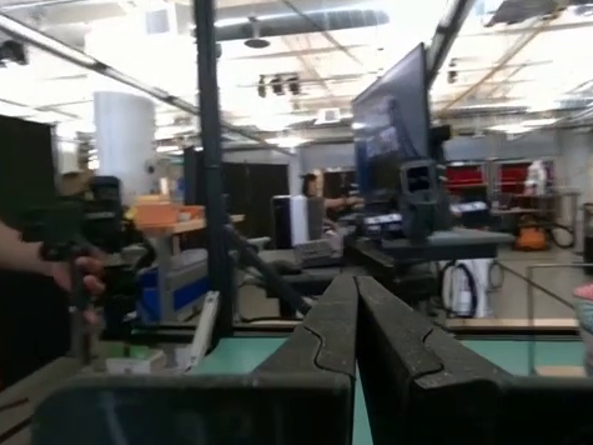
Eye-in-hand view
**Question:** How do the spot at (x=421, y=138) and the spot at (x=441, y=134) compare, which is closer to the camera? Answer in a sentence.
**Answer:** Pretty sure it's the spot at (x=421, y=138).

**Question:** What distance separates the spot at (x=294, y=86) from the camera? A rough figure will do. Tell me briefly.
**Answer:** Roughly 5.1 metres from the viewpoint.

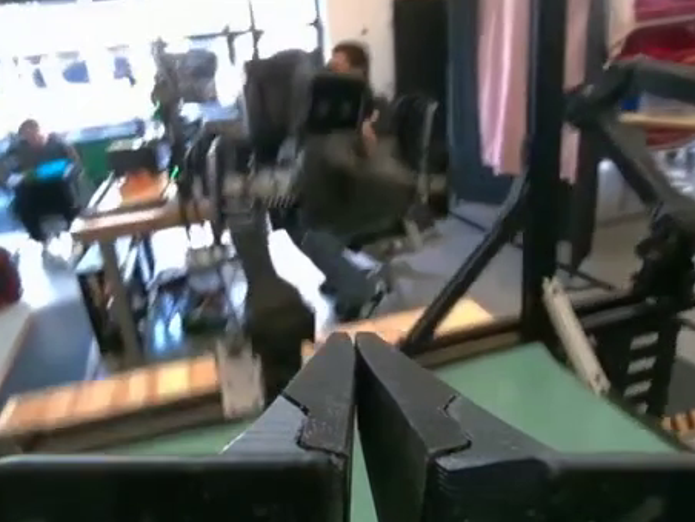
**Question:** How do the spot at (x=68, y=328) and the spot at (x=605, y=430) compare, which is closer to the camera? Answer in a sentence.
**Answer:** Pretty sure it's the spot at (x=605, y=430).

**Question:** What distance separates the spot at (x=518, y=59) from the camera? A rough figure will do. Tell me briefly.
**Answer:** Roughly 3.3 metres from the viewpoint.

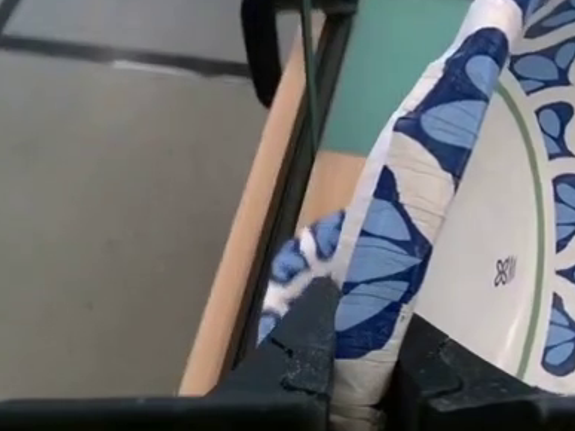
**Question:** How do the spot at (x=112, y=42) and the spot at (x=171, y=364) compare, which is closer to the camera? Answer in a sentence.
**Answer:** Pretty sure it's the spot at (x=171, y=364).

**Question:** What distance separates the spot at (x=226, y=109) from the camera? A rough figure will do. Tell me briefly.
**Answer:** Roughly 1.4 metres from the viewpoint.

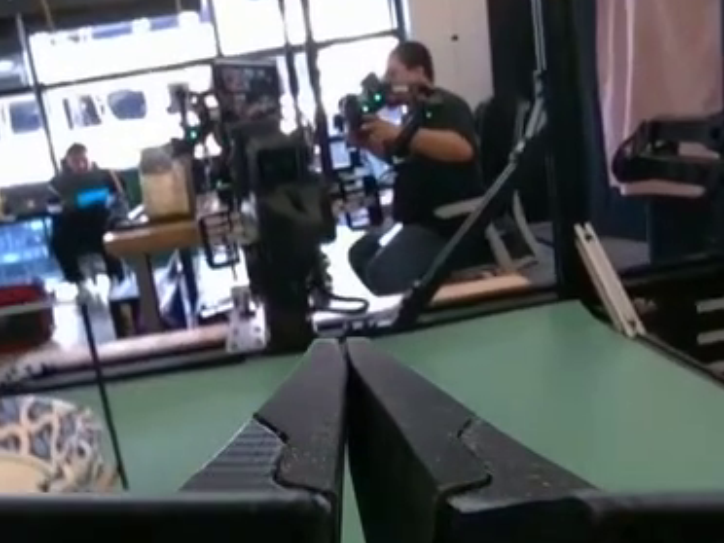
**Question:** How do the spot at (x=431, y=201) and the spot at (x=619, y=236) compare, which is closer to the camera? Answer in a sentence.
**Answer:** Pretty sure it's the spot at (x=431, y=201).

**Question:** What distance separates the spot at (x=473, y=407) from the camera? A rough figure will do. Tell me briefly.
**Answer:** Roughly 0.6 metres from the viewpoint.

